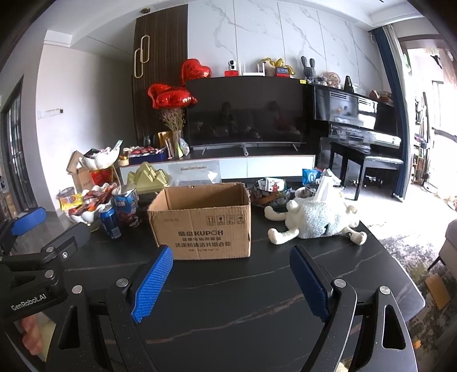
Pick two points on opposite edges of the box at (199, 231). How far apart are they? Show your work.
Physical size ≈ 20.4 cm
Edge pixels: (197, 185), (201, 259)
Size in pixels = √((201 - 197)² + (259 - 185)²) = 74 px
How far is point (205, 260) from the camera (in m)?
0.43
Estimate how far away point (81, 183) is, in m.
1.72
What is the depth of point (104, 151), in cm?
60.2
